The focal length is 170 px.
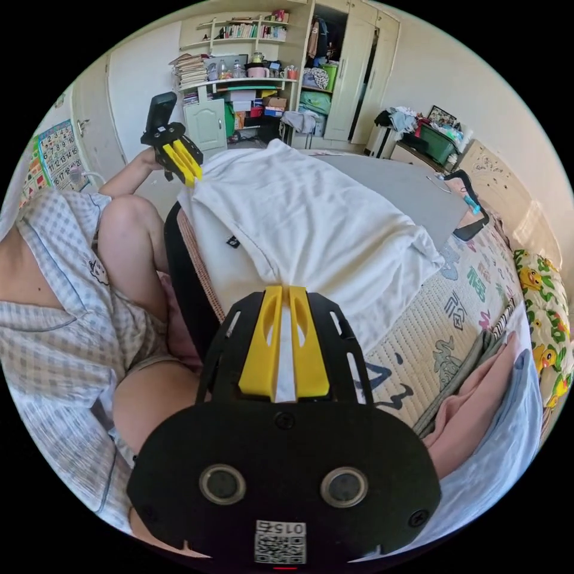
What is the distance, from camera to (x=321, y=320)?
0.09 m

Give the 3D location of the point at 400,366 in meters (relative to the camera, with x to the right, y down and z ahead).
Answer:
(0.151, 0.102, 0.183)

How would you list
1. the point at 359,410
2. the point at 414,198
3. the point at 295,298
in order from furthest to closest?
the point at 414,198 > the point at 295,298 > the point at 359,410

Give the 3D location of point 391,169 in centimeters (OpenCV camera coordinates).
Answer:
(43.1, -50.3, 51.4)

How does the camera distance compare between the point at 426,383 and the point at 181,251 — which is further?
the point at 181,251

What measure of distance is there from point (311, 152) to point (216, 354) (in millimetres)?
658

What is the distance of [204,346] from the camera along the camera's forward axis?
187 mm

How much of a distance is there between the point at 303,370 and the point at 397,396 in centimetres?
19.7

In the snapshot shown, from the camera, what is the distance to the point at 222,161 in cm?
36.1

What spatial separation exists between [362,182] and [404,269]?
29.6 cm

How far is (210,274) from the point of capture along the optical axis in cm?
21.0

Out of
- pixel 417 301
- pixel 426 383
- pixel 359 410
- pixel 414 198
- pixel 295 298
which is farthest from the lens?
pixel 414 198

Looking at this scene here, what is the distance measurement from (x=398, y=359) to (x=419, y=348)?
48 millimetres

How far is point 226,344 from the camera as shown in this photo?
0.07 metres

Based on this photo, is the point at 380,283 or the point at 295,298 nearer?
the point at 295,298

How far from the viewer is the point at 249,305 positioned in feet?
0.32

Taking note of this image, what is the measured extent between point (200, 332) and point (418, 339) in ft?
1.02

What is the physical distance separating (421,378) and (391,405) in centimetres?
6.6

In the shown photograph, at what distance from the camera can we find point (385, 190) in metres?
0.39

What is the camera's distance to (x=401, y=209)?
338 millimetres

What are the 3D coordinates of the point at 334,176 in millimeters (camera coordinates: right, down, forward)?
(115, -282, 351)

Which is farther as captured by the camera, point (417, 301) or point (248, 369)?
point (417, 301)

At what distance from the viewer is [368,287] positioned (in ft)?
0.72
